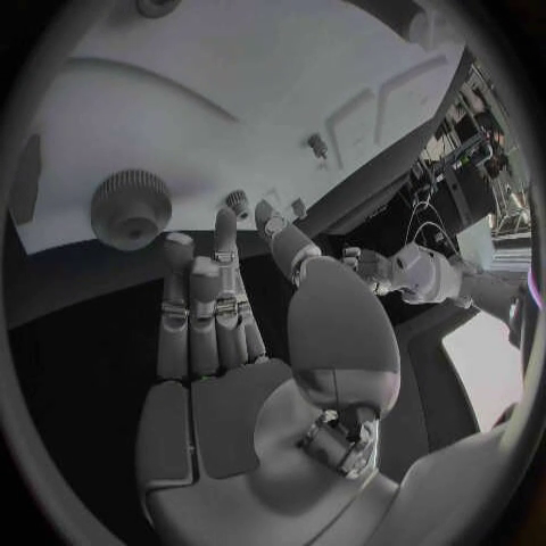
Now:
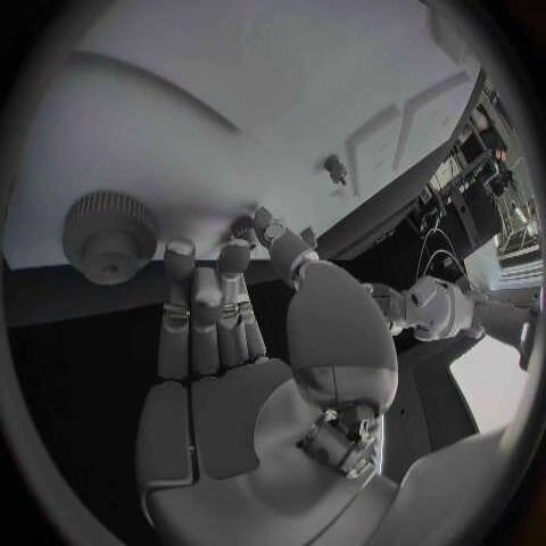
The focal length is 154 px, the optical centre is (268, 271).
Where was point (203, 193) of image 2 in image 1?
[208, 170]
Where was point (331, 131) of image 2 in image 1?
[311, 115]
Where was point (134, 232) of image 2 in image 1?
[154, 202]
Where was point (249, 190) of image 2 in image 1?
[245, 166]
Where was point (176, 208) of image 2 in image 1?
[186, 183]
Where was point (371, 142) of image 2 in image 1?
[348, 122]
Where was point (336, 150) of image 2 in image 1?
[318, 129]
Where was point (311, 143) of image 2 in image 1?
[294, 126]
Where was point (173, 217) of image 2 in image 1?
[183, 191]
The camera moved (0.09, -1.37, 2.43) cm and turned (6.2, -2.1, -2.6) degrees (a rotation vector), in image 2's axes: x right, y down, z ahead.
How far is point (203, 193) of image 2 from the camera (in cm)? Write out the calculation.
In image 1: (208, 170)
Lens distortion: too large to triangulate
Estimated depth ≈ 8.6 cm
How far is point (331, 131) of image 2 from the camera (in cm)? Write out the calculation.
In image 1: (311, 115)
Lens distortion: too large to triangulate
Estimated depth ≈ 8.1 cm
